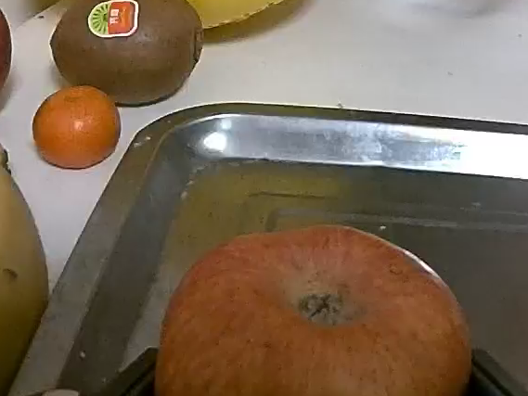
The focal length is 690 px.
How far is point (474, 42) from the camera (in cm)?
39.2
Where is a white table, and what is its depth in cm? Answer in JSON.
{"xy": [495, 44], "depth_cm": 39.4}
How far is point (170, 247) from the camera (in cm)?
21.7
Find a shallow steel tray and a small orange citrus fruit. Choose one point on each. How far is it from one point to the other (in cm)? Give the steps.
Shallow steel tray: at (495, 146), depth: about 26.5 cm
Small orange citrus fruit: at (77, 128), depth: about 24.3 cm
Difference across the image: about 15.9 cm
Depth difference = 26.5 - 24.3 = 2.2 cm
Total distance = sqrt(difference across the image^2 + depth difference^2) = sqrt(15.9^2 + 2.2^2) = 16.1 cm
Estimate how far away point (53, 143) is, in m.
0.242
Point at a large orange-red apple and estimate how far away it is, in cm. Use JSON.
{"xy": [314, 378], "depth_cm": 11.0}
